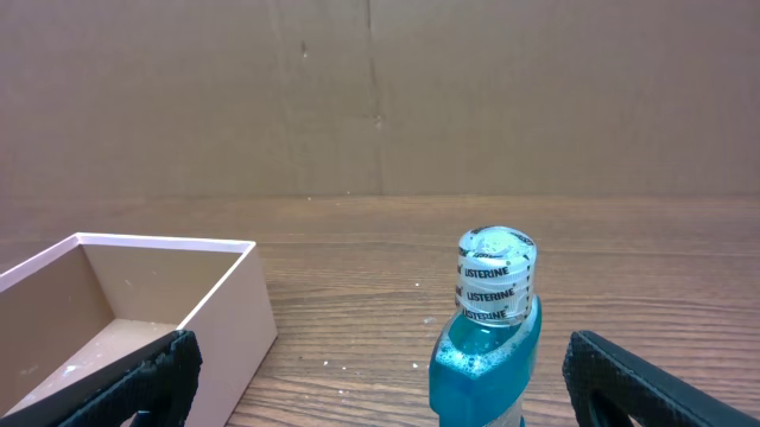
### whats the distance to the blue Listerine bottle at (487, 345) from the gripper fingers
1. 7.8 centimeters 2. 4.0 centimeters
1

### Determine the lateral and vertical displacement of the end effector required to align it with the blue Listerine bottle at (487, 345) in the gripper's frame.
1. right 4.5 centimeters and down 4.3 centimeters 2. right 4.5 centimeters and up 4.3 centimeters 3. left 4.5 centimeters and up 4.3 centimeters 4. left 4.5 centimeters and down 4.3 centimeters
1

